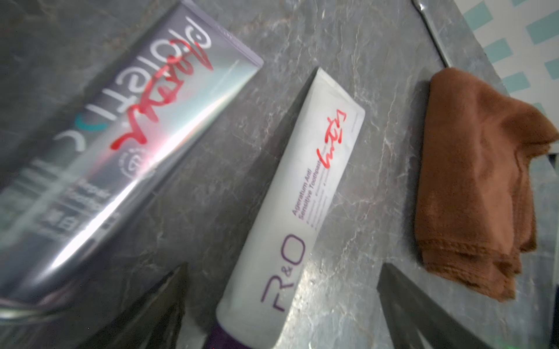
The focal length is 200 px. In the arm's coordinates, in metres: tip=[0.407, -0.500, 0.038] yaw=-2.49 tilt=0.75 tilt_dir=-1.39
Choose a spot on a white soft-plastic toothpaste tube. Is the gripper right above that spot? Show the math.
White soft-plastic toothpaste tube: at (290, 211)
Going straight down, the gripper lands at: (270, 271)
Error right in the image ≈ 0.004 m
Error up in the image ≈ 0.031 m
Image right, in the arm's axes = (cos(yaw), sin(yaw)) = (cos(-2.49), sin(-2.49)) = (-0.795, -0.606)
Image up, in the arm's axes = (-sin(yaw), cos(yaw)) = (0.606, -0.795)
Move = error right × image right + error up × image up = 0.004 × (-0.795, -0.606) + 0.031 × (0.606, -0.795) = (0.016, -0.027) m
Goal = tip + move = (0.407, -0.500) + (0.016, -0.027) = (0.423, -0.527) m
Distance to move = √(0.016² + (-0.027)²) = 0.031 m
Lined up (within 0.02 m)? 0.031 ≥ 0.02, so no
